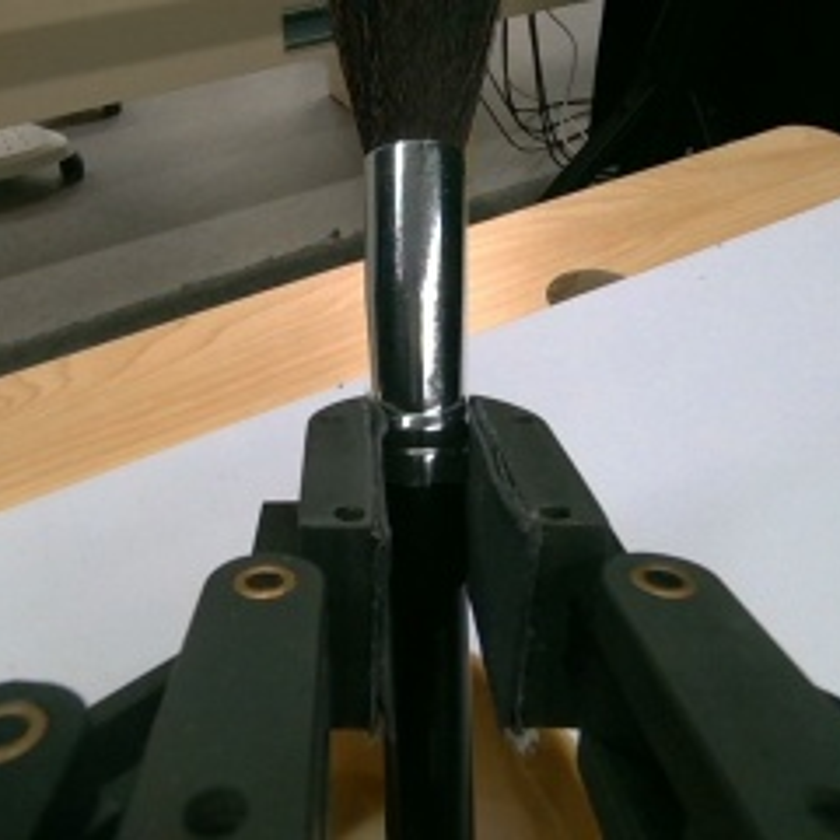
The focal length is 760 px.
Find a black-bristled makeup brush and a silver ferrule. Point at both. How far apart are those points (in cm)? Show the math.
Black-bristled makeup brush: at (411, 43), depth: about 8.6 cm
Silver ferrule: at (411, 166), depth: about 8.7 cm
Gap across the image: about 1.4 cm
Depth gap = 8.7 - 8.6 = 0.1 cm
Straight-line distance = sqrt(gap across the image^2 + depth gap^2) = sqrt(1.4^2 + 0.1^2) = 1.4 cm
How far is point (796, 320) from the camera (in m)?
0.313
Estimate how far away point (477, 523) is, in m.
0.085
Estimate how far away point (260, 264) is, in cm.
143.4
